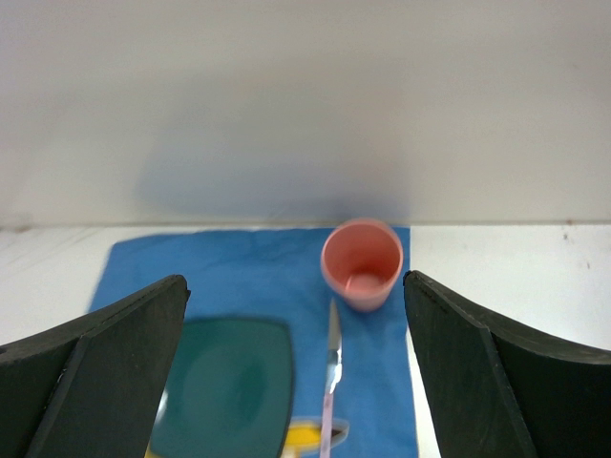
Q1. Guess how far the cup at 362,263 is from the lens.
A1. 50.6 cm

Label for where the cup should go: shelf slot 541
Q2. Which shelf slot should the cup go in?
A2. The cup should go in shelf slot 541.

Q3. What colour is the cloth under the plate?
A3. The cloth is blue.

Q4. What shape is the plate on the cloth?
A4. The plate is roughly square with rounded corners.

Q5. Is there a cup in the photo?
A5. Yes, there is a cup near the back edge of the cloth.

